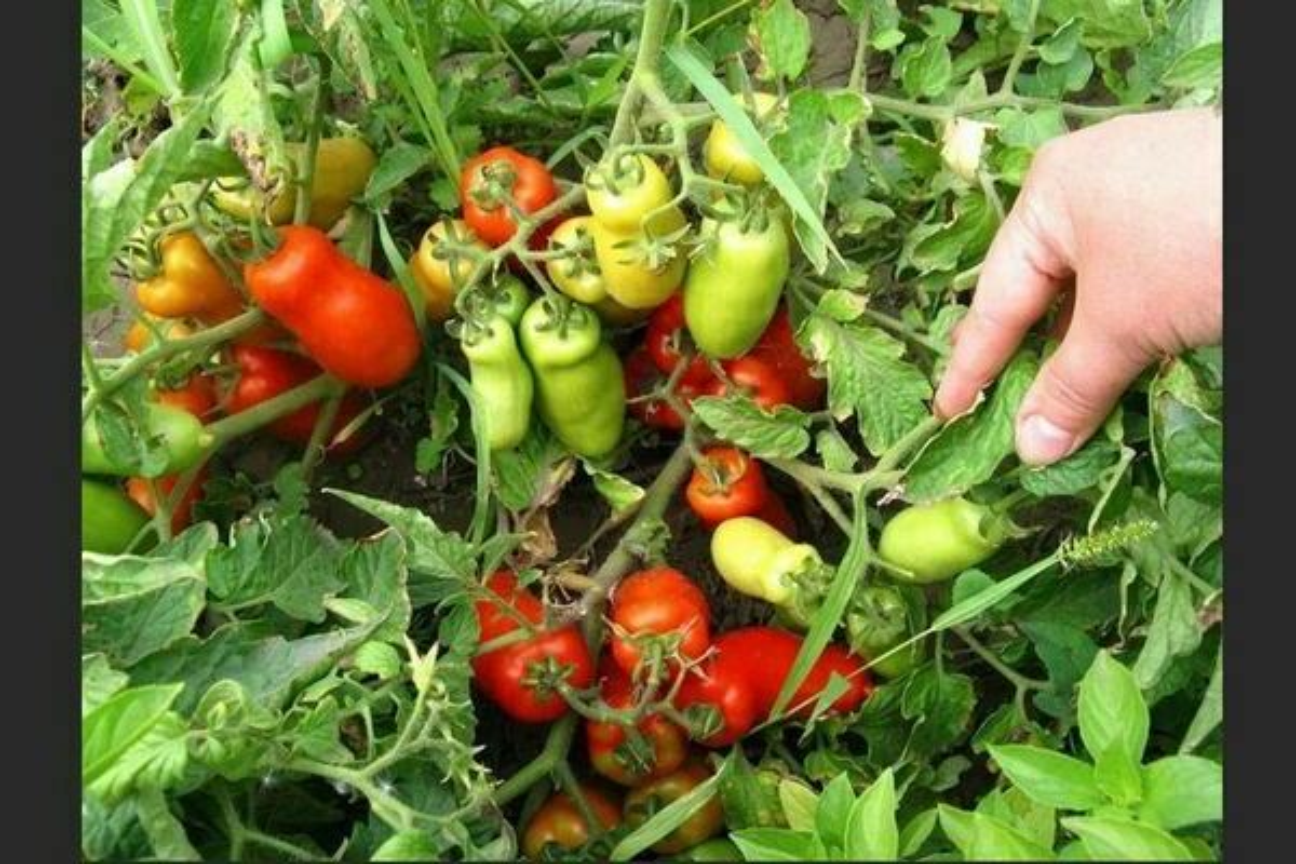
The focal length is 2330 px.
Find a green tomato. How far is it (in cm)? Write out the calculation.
Location: (575, 376)
Endpoints: (547, 299), (603, 454)
Size in the image = sqrt((603 - 547)**2 + (454 - 299)**2) = 165 px
True size ~ 5.9 cm
Depth = focal length * true size / size in the image = 2330 * 5.9 / 165 = 83.3 cm
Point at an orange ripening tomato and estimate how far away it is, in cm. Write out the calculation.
Location: (189, 284)
Endpoints: (163, 266), (238, 312)
Size in the image = sqrt((238 - 163)**2 + (312 - 266)**2) = 88 px
True size ~ 3.1 cm
Depth = focal length * true size / size in the image = 2330 * 3.1 / 88 = 82.1 cm
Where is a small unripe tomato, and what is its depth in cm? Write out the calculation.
Location: (940, 538)
Endpoints: (878, 551), (1005, 525)
Size in the image = sqrt((1005 - 878)**2 + (551 - 525)**2) = 130 px
True size ~ 4.4 cm
Depth = focal length * true size / size in the image = 2330 * 4.4 / 130 = 78.9 cm
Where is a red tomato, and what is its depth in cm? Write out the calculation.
Location: (780, 662)
Endpoints: (716, 644), (871, 692)
Size in the image = sqrt((871 - 716)**2 + (692 - 644)**2) = 162 px
True size ~ 5.8 cm
Depth = focal length * true size / size in the image = 2330 * 5.8 / 162 = 83.4 cm
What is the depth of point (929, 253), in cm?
79.6
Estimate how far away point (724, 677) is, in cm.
82.1
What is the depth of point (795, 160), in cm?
77.9
